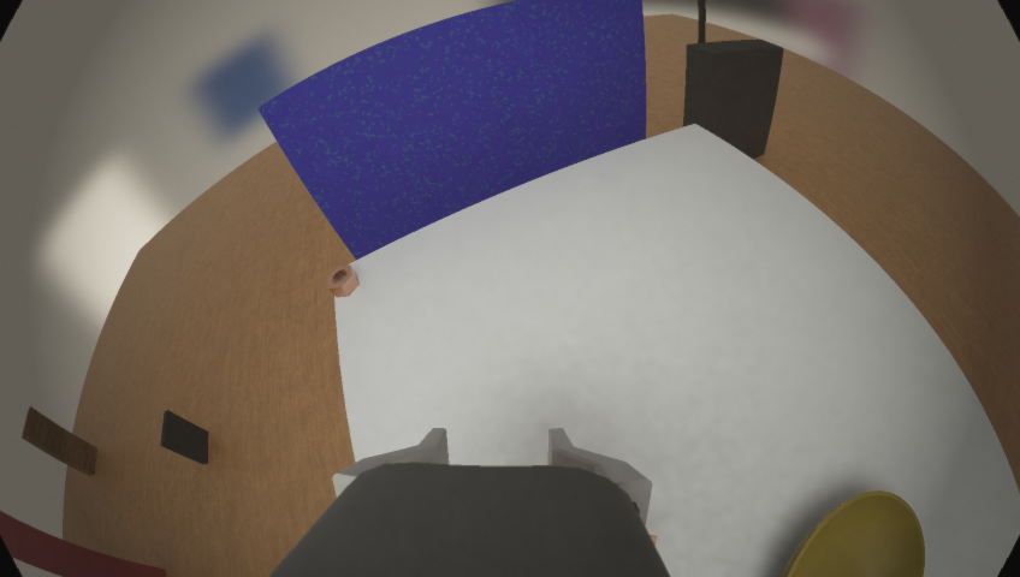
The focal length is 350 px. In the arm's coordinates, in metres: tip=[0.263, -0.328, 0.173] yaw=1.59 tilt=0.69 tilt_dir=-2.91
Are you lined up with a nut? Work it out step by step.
Nut: pixel (347, 284)
Spot straight below the gripper: (533, 480)
Offset right in the image ≈ -0.195 m
Offset up in the image ≈ 0.193 m
Image right, in the arm's axes = (cos(yaw), sin(yaw)) = (cos(1.59), sin(1.59)) = (-0.019, 1.000)
Image up, in the arm's axes = (-sin(yaw), cos(yaw)) = (-1.000, -0.019)
Move = offset right * image right + offset up * image up = -0.195 * (-0.019, 1.000) + 0.193 * (-1.000, -0.019) = (-0.189, -0.199) m
Target = tip + move = (0.263, -0.328) + (-0.189, -0.199) = (0.074, -0.527) m
Length of the move = sqrt((-0.189)^2 + (-0.199)^2) = 0.274 m
Lined up (within 0.02 m)? 0.274 >= 0.02, so no
